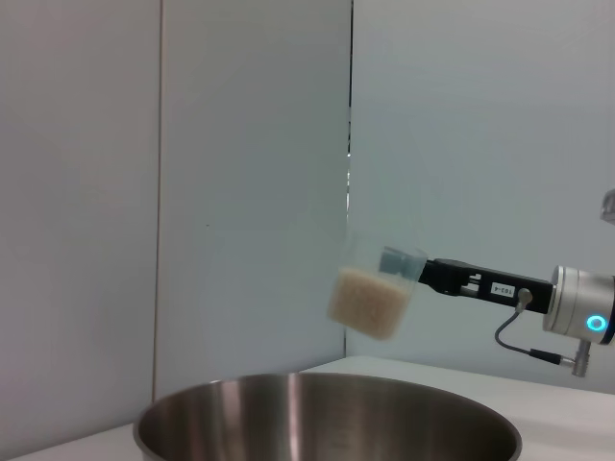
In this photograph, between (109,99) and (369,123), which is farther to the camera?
(369,123)

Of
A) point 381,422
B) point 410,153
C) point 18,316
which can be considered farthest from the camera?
point 410,153

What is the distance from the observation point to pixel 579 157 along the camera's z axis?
0.774 meters

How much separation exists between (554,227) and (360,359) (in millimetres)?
342

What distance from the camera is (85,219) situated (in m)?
0.563

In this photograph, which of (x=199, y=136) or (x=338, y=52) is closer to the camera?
(x=199, y=136)

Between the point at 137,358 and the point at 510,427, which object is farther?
the point at 137,358

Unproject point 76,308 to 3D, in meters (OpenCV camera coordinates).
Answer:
(-0.212, 0.072, 0.558)

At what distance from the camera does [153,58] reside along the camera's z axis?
623 mm

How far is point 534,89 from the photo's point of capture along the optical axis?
804 mm

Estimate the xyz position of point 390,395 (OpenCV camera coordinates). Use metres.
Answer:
(0.064, 0.117, 0.422)

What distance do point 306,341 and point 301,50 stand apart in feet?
1.383

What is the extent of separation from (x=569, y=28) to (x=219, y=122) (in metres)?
0.480

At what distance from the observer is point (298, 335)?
0.845 meters

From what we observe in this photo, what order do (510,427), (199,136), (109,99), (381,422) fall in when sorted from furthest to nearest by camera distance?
1. (199,136)
2. (109,99)
3. (381,422)
4. (510,427)

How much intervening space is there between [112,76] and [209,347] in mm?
324

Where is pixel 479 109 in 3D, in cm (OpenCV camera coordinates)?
(25.4, -17.6, 84.2)

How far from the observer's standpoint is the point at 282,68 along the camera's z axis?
0.805 m

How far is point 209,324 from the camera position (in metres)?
0.699

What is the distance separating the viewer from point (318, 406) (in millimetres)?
433

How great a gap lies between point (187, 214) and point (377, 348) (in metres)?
0.409

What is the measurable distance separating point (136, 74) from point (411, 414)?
42.8cm

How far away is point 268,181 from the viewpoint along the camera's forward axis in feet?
2.575
